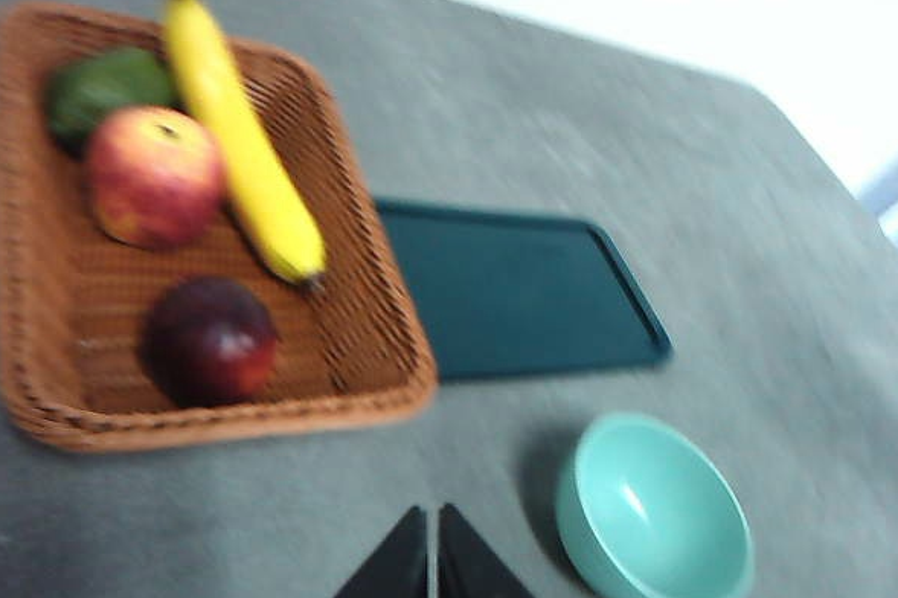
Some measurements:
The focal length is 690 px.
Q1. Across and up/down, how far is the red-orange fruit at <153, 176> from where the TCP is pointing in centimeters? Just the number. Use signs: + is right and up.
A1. [-14.2, +3.5]

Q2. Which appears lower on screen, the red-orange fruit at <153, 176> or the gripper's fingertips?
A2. the gripper's fingertips

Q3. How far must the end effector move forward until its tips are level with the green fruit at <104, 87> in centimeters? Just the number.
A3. 30.4

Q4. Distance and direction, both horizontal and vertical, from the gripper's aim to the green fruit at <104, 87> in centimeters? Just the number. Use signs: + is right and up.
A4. [-18.1, +7.7]

